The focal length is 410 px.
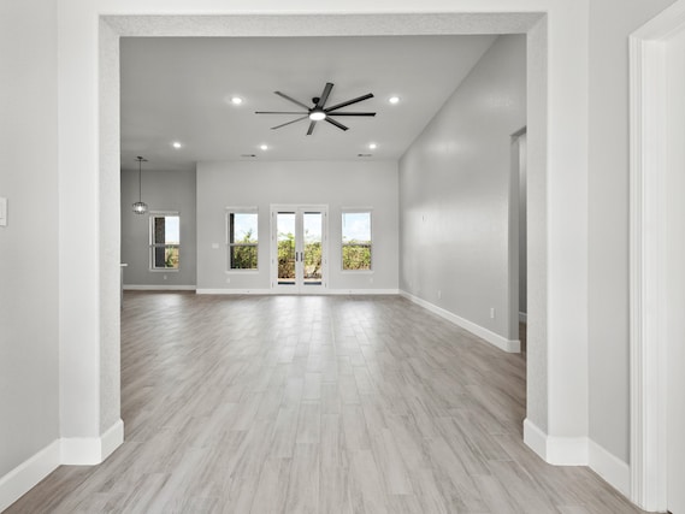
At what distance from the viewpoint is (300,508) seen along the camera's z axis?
1.66 metres

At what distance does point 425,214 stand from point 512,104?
3446 millimetres

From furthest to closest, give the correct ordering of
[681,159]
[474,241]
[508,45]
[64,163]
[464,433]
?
[474,241] → [508,45] → [464,433] → [64,163] → [681,159]

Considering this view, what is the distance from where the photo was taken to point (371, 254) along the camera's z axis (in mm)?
10390

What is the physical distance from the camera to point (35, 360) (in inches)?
71.4

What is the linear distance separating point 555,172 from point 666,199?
0.49m

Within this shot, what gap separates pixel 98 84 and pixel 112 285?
1.03 metres

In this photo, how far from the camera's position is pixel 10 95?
1671 mm

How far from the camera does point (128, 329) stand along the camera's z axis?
5.52 metres

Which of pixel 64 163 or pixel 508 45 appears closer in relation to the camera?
pixel 64 163

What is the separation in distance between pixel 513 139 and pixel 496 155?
299 millimetres

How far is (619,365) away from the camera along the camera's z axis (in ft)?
6.21

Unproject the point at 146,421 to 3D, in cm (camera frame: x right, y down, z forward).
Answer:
(-121, 102, 247)

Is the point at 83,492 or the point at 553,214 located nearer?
the point at 83,492

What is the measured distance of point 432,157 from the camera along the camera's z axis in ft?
23.2

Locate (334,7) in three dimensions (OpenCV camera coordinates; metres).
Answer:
(-0.04, -1.26, 2.07)

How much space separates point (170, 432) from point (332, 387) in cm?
125

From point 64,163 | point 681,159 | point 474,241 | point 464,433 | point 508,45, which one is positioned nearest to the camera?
point 681,159

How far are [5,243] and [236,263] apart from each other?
883cm

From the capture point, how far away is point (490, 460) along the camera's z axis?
6.85 ft

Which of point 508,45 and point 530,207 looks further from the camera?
point 508,45

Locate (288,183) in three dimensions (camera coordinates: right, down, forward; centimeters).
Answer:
(-138, -185, 1025)

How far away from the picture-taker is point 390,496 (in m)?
1.75
